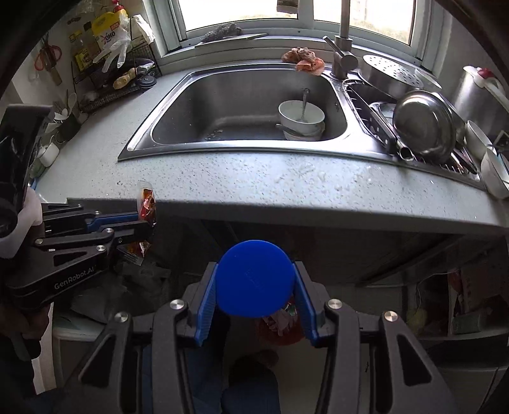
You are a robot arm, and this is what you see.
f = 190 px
[request] Do you think the blue cap located at (255, 275) or the white bowl located at (290, 110) is closer to the camera?
[reply] The blue cap
[request] Please give distance of the blue cap located at (255, 275) from the white bowl located at (290, 110). Give it in inches. A rough figure will do.
[reply] 20 in
